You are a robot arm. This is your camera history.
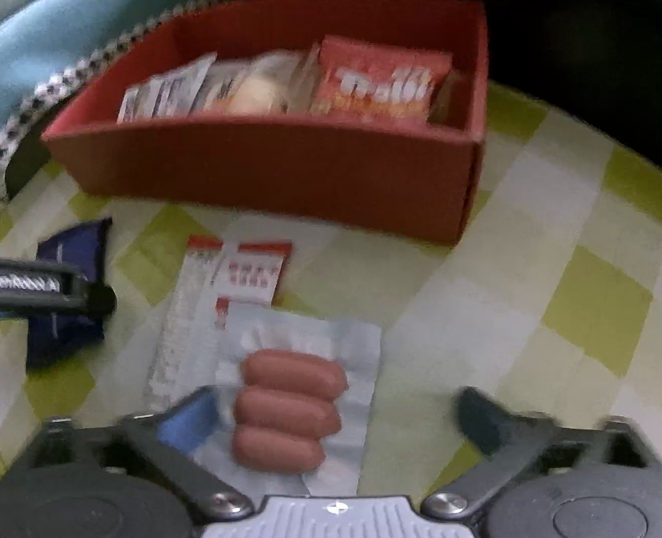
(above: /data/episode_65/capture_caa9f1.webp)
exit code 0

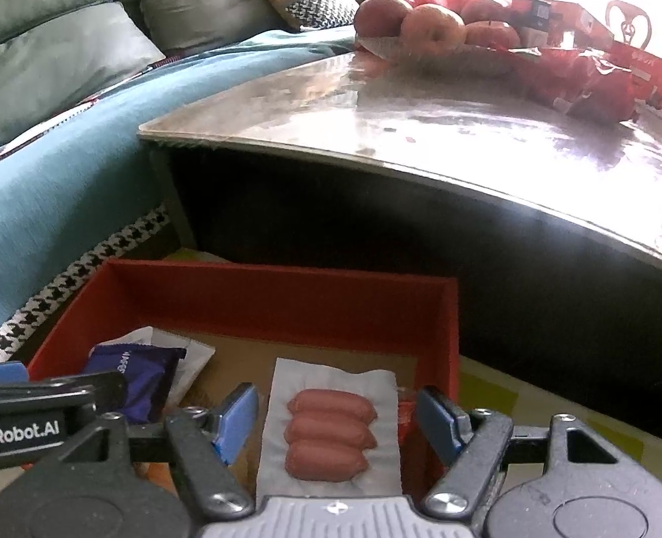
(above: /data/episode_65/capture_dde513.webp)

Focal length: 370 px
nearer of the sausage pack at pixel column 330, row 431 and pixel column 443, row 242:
The sausage pack at pixel column 330, row 431.
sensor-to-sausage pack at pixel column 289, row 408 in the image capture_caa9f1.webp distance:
0.13m.
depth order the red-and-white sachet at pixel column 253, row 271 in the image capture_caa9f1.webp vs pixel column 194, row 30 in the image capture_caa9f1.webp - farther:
Pixel column 194, row 30 in the image capture_caa9f1.webp.
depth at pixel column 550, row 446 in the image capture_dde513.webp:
0.07m.
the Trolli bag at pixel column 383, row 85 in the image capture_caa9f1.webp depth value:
0.19m.
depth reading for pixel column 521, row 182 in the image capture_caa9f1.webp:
0.20m.
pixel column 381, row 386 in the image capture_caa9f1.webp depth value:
0.15m.
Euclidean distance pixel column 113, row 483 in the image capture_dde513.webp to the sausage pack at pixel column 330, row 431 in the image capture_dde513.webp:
0.13m.
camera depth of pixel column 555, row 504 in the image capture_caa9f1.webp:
0.05m.
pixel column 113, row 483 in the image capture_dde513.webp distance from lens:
0.05m.
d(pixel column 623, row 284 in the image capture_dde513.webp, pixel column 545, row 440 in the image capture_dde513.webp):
0.13m.
